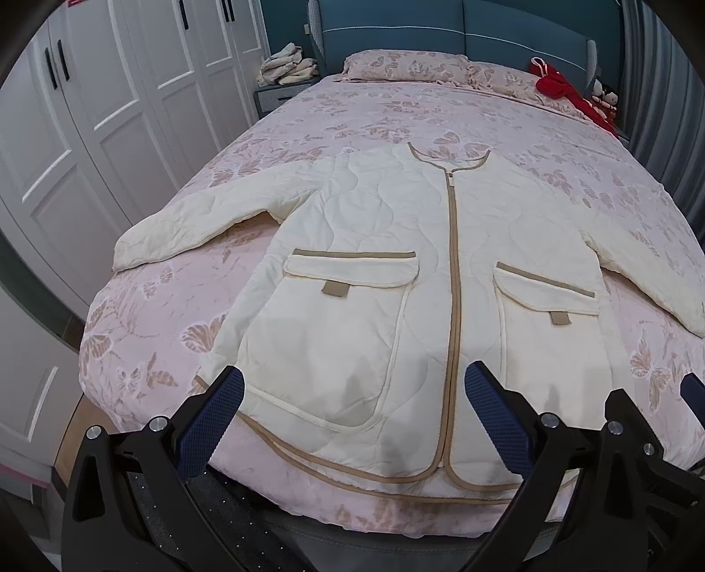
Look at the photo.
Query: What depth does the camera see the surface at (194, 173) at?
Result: 1202mm
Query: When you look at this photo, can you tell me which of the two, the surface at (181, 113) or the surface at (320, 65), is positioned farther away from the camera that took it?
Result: the surface at (320, 65)
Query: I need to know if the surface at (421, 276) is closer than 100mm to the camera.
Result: no
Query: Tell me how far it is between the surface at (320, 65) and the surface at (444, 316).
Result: 1869mm
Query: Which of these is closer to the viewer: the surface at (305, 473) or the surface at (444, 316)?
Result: the surface at (305, 473)
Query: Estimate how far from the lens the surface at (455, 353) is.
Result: 252mm
